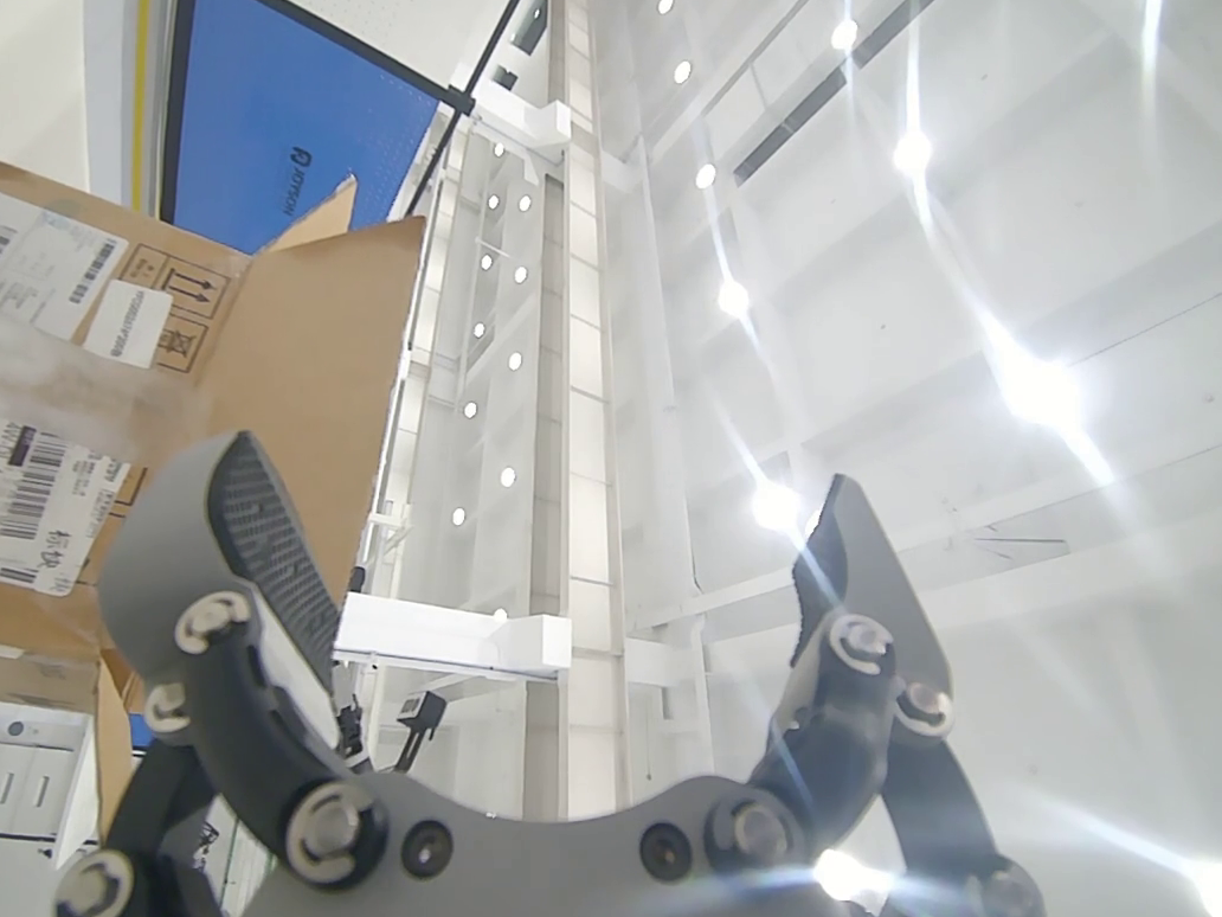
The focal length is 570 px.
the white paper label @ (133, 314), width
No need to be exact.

3 cm

